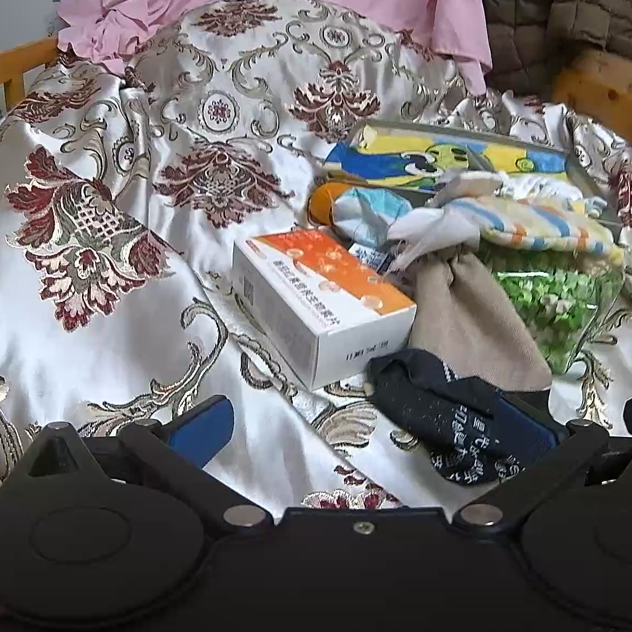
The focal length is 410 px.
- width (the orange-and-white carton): 8.5 centimeters.
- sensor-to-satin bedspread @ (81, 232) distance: 22.0 centimeters.
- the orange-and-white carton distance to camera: 23.9 centimeters.
